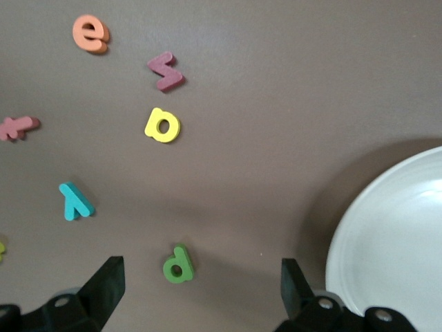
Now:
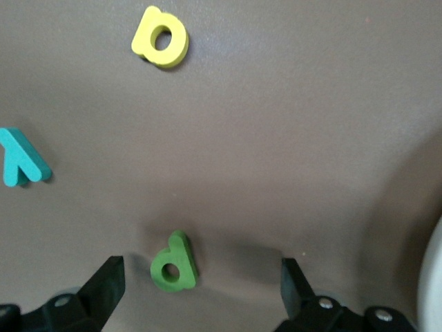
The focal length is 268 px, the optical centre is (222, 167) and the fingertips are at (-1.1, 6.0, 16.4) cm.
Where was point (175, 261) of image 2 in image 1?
[179, 263]
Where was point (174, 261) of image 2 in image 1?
[178, 263]
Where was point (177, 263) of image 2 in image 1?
[180, 265]
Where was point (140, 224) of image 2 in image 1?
[155, 240]
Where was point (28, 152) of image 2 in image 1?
[80, 198]
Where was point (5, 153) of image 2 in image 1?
[65, 199]
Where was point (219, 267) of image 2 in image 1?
[207, 266]
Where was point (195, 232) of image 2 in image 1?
[192, 244]
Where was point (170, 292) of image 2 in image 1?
[176, 283]
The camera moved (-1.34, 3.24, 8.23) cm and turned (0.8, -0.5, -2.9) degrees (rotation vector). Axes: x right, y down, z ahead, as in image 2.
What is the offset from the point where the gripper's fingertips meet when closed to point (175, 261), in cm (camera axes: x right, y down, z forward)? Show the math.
In image 1: (179, 263)
Lens distortion: small
With the camera's turn undone = (179, 263) rotated by (-0.8, 0.5, 2.9) degrees = (176, 265)
Parallax in y = 265 - 261 = 4 px, too small to triangulate
Depth: about 14.8 cm
Right of the camera = (x - centre x) * depth / focal length = (175 - 222) * 14.8 / 268 = -2.6 cm
Down from the camera = (y - centre y) * depth / focal length = (261 - 167) * 14.8 / 268 = 5.2 cm
Offset = (right, down, depth) - fingertips = (-2.6, 5.2, 14.8) - (-1.1, 6.0, 16.4) = (-1.5, -0.8, -1.6) cm
Would closing now pinch that exact spot? yes
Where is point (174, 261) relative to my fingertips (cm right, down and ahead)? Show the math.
In image 1: (178, 263)
Lens distortion: small
With the camera's turn undone = (178, 263) rotated by (-0.8, 0.5, 2.9) degrees = (175, 265)
Parallax in y = 265 - 261 = 4 px, too small to triangulate
Depth: about 14.8 cm
Right of the camera = (x - centre x) * depth / focal length = (174 - 222) * 14.8 / 268 = -2.7 cm
Down from the camera = (y - centre y) * depth / focal length = (261 - 167) * 14.8 / 268 = 5.2 cm
Offset = (right, down, depth) - fingertips = (-2.7, 5.2, 14.8) - (-1.1, 6.0, 16.4) = (-1.6, -0.8, -1.6) cm
Would closing now pinch that exact spot? yes
